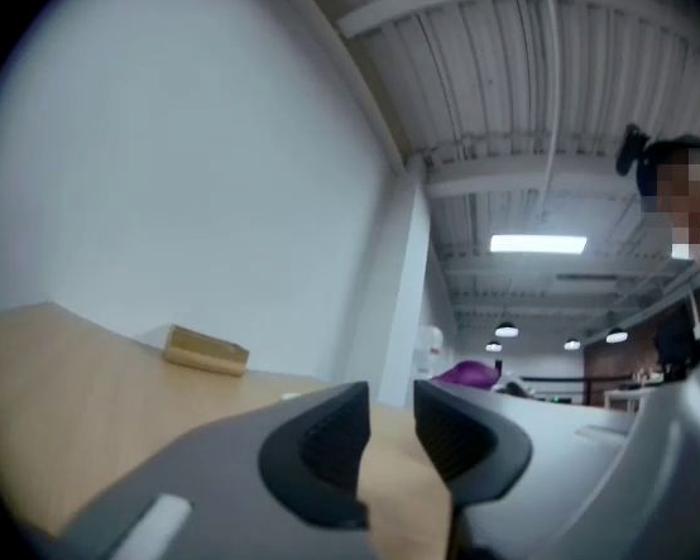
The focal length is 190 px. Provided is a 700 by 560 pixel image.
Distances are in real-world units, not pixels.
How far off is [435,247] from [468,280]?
4.720ft

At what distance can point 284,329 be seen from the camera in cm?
76.6

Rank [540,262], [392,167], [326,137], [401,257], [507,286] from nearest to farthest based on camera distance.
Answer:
[326,137] < [401,257] < [392,167] < [540,262] < [507,286]

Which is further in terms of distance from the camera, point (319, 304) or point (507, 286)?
point (507, 286)

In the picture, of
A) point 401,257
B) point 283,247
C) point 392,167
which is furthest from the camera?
point 392,167

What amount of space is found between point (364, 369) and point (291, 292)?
60.8 cm

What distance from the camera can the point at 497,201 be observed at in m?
1.76

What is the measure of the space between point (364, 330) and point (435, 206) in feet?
6.38

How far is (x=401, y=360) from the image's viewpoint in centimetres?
115.2

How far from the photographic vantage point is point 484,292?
3.65m

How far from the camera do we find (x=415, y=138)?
1.52 meters

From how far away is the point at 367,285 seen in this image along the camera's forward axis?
126.5 cm

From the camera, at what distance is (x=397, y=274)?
3.863ft

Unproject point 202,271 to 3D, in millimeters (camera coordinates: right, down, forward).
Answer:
(-449, -31, 520)

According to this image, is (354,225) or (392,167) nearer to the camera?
(354,225)

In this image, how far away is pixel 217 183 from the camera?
537mm

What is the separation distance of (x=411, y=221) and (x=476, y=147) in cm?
112.0

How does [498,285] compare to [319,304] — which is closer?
[319,304]

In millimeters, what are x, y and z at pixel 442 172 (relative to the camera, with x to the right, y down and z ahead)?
(886, -1089, 1609)

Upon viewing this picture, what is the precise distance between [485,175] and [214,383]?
7.031 ft

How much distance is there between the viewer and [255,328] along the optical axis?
2.168 ft

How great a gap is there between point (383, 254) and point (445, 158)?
1.30 metres

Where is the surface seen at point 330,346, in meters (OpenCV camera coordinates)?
(-0.110, 0.356, 0.983)
